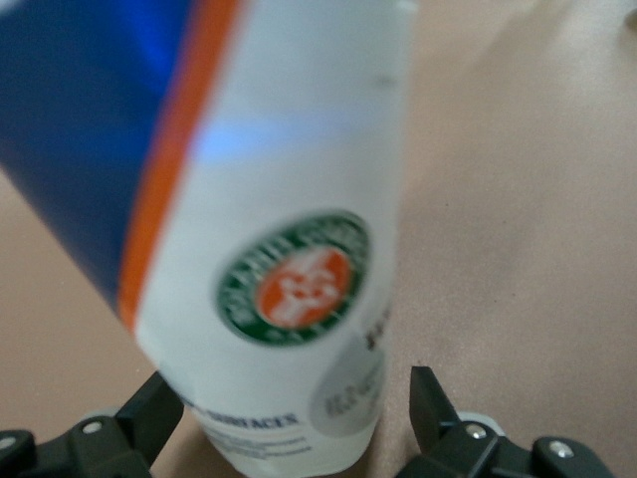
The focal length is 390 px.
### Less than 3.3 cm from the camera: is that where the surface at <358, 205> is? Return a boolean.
False

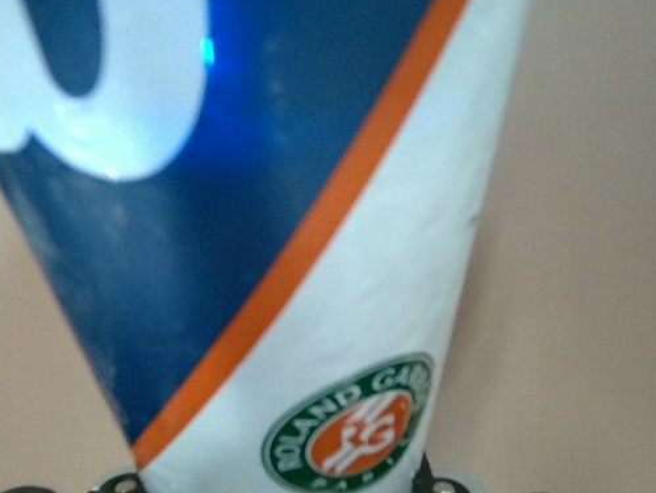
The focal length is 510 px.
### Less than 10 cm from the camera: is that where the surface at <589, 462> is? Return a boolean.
False

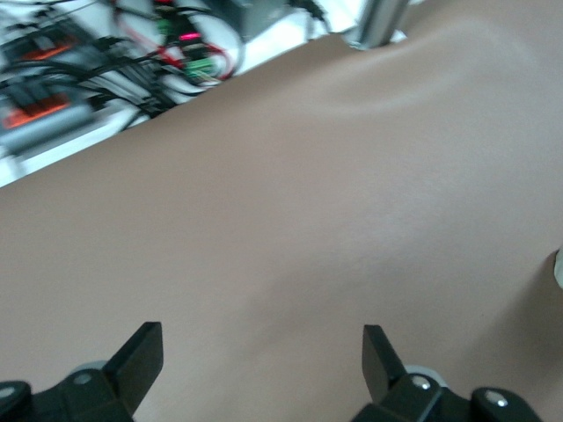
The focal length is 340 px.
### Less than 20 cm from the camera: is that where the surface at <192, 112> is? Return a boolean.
False

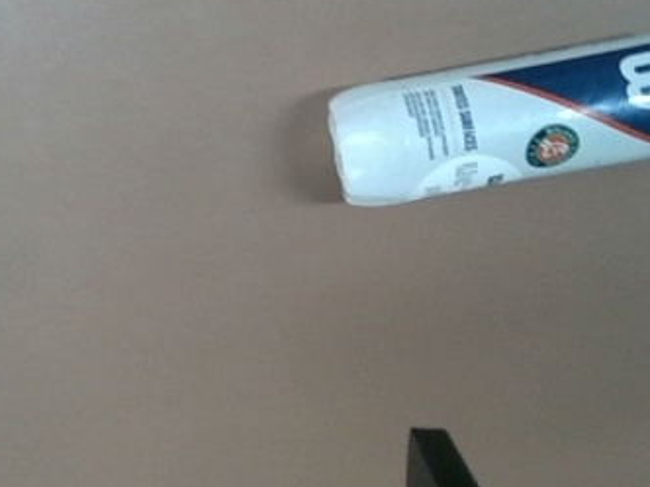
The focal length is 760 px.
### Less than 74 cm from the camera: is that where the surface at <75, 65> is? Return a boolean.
True

